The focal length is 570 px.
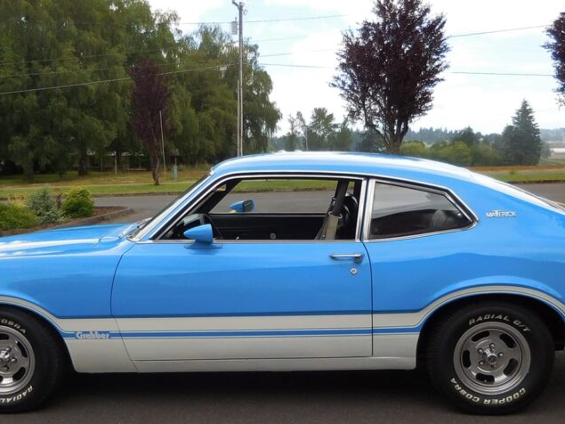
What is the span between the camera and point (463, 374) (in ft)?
11.0

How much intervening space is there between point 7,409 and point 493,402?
290cm

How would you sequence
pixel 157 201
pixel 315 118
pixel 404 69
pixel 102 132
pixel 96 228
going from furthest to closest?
pixel 315 118
pixel 102 132
pixel 404 69
pixel 157 201
pixel 96 228

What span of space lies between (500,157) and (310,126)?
85.4 ft

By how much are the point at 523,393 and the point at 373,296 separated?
1070mm

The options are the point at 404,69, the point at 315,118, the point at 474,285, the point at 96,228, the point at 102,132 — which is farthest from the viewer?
the point at 315,118

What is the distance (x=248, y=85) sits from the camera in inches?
2078

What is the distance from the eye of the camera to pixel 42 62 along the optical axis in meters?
39.6

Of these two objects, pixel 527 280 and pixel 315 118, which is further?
pixel 315 118

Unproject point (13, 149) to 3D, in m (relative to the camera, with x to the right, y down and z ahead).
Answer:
(-18.04, -4.22, 38.61)

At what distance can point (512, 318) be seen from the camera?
129 inches

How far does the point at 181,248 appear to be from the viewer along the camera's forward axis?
3387 millimetres

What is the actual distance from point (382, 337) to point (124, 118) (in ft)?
140

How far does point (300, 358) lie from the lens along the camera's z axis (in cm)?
337

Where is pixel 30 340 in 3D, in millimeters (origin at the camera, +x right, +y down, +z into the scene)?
(-1482, 756, 3394)

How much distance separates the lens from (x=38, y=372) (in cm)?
342

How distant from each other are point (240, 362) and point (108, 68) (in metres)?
41.3

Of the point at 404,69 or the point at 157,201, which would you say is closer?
the point at 157,201

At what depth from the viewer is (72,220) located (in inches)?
523

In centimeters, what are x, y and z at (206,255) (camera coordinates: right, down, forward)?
(-44, 25, 332)

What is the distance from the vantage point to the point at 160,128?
103ft

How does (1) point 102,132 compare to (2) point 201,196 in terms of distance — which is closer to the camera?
(2) point 201,196

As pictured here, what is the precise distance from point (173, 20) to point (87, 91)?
1375cm
